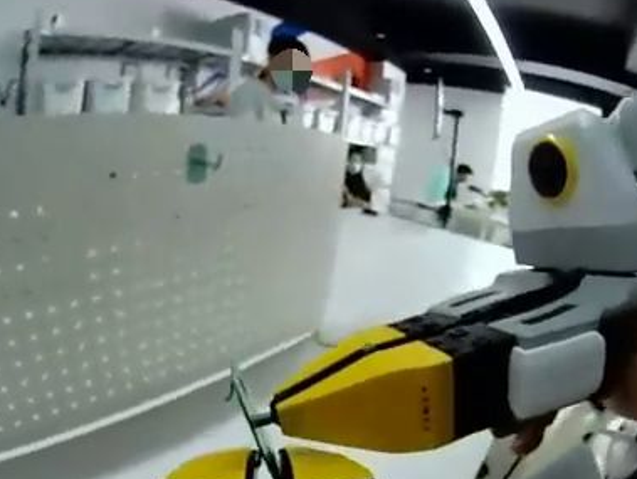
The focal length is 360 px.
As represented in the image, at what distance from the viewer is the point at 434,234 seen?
1.785 meters

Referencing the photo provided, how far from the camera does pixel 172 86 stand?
2.105 metres

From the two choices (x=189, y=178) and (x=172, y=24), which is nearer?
(x=189, y=178)

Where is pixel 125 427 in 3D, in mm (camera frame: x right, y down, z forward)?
(-236, 233, 351)

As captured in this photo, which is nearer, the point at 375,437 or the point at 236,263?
the point at 375,437

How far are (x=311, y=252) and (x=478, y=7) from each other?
3.213 meters

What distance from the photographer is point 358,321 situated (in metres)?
0.743

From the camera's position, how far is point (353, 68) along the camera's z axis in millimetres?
4347

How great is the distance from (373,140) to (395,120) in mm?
692

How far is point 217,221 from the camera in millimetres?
424

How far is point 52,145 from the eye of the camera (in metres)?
0.247

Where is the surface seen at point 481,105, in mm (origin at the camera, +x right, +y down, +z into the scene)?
(2501, -2049, 4733)

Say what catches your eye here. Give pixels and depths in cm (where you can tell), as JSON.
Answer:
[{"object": "small green hook", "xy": [205, 167], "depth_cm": 39.1}, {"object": "white pegboard", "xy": [81, 281], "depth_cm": 29.8}, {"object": "thin metal wire hook", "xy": [254, 421]}]

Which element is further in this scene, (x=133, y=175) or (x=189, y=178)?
(x=189, y=178)

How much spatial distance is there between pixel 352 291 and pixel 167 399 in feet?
1.857

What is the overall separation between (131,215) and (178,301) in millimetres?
127

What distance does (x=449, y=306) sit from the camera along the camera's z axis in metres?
0.138

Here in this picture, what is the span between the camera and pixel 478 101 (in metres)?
4.756
